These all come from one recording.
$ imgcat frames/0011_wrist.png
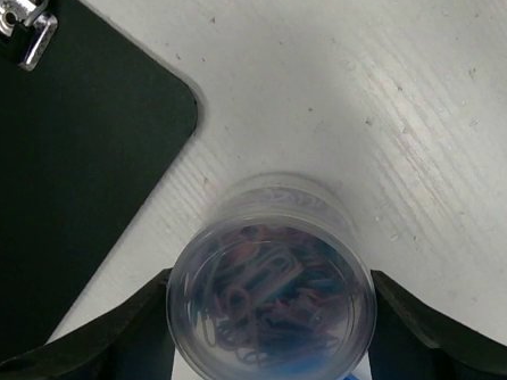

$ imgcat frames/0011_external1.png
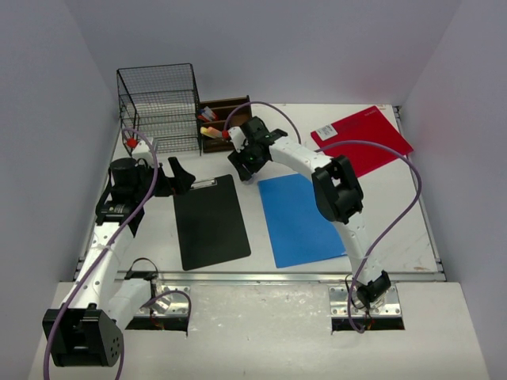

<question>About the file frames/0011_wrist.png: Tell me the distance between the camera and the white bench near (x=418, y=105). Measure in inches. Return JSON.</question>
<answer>{"estimate_in": 6}</answer>
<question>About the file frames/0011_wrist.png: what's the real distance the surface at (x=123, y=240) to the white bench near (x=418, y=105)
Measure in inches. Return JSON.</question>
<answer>{"estimate_in": 5}</answer>
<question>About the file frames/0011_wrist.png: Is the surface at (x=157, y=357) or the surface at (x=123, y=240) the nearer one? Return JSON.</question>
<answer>{"estimate": "surface at (x=157, y=357)"}</answer>
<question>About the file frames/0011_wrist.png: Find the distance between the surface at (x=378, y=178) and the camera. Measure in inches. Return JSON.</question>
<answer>{"estimate_in": 6}</answer>
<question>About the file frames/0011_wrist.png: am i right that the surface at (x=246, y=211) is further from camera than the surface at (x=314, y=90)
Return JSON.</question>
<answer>{"estimate": false}</answer>
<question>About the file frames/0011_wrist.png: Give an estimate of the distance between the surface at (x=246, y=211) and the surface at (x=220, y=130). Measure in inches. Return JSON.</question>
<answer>{"estimate_in": 2}</answer>
